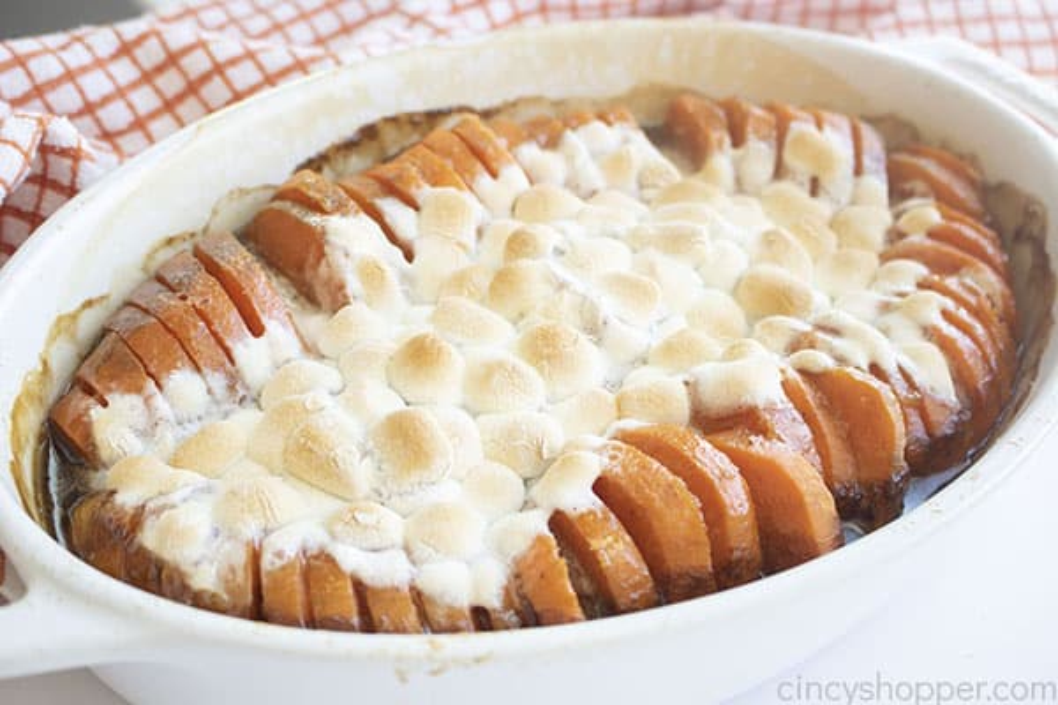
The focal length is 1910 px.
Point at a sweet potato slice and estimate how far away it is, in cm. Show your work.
Location: (709, 496)
Opposite edges: (662, 425), (759, 575)
Apparent size = √((759 - 662)² + (575 - 425)²) = 179 px
True size ≈ 4.3 cm
Depth = focal length · true size / apparent size = 1910 · 4.3 / 179 = 45.9 cm
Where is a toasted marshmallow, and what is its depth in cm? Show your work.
Location: (328, 455)
Opposite edges: (297, 427), (369, 492)
Apparent size = √((369 - 297)² + (492 - 427)²) = 97 px
True size ≈ 2.4 cm
Depth = focal length · true size / apparent size = 1910 · 2.4 / 97 = 47.3 cm
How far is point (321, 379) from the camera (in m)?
0.50
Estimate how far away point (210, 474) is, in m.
0.47
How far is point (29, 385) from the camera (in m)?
0.50
